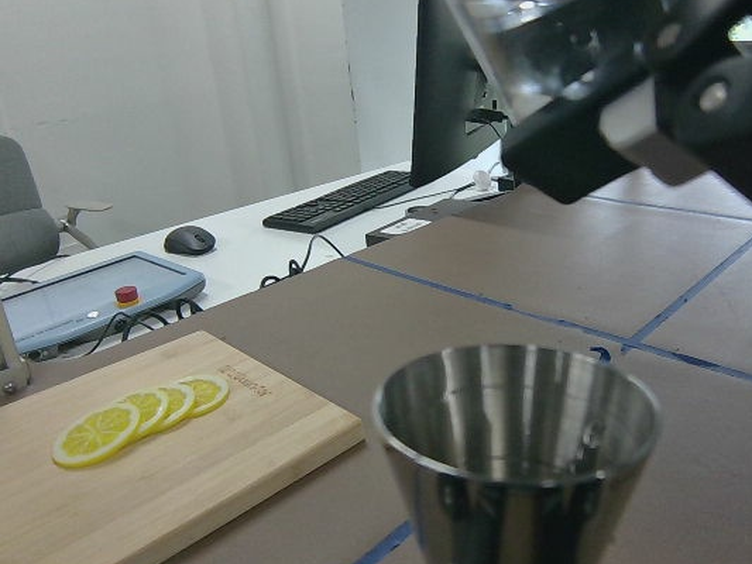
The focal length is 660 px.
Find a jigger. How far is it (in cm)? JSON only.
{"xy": [518, 446], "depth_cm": 23.4}
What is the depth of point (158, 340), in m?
0.638
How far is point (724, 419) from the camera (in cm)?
46.8
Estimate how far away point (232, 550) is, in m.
0.379
